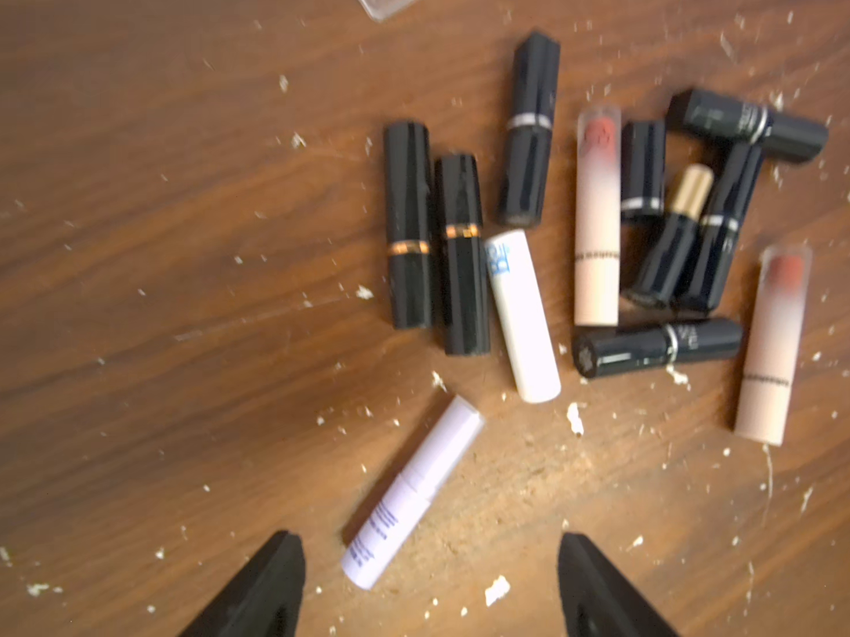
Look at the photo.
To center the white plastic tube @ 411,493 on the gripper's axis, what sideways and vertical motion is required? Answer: 0.2 inches to the left, 1.8 inches down
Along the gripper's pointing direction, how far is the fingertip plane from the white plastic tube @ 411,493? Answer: 2.1 inches
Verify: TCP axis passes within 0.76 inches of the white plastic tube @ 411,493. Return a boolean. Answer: False
